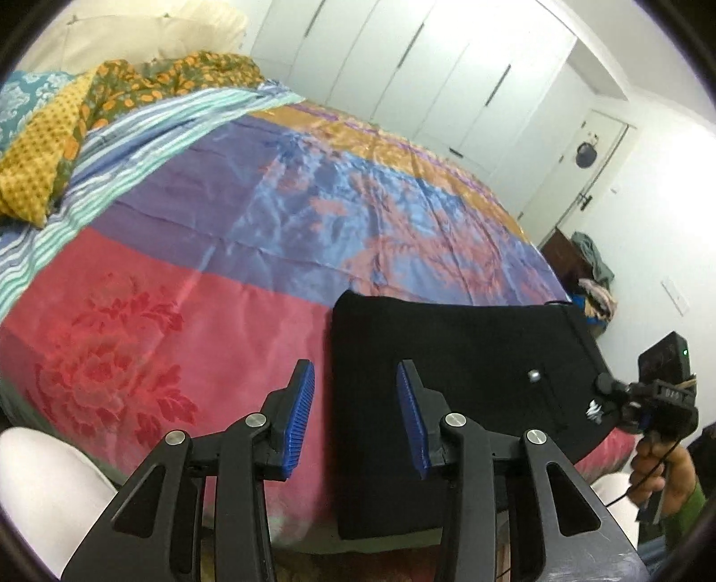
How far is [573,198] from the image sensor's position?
2131mm

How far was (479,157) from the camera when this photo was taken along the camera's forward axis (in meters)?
2.117

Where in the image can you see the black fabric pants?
[452, 385]

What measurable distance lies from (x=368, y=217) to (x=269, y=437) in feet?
1.679

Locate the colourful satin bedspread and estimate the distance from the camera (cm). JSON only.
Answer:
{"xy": [233, 251], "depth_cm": 33.5}

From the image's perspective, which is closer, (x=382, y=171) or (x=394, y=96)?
(x=382, y=171)

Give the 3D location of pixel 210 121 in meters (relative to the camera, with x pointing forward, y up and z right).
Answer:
(0.546, 0.462, -0.379)

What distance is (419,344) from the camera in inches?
10.53

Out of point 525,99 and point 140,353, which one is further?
point 525,99

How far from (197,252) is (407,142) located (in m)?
1.400

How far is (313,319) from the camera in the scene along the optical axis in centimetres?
31.7

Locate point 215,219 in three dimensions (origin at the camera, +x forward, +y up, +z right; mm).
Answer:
(358, 113, -203)

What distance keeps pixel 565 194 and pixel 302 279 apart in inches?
127.16

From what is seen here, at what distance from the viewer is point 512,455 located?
6.3cm

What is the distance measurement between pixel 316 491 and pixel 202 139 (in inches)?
26.89

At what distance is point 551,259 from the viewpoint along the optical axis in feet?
5.920

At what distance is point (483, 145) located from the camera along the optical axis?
2.022 metres

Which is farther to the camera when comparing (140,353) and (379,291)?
(379,291)

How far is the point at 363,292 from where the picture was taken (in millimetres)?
389
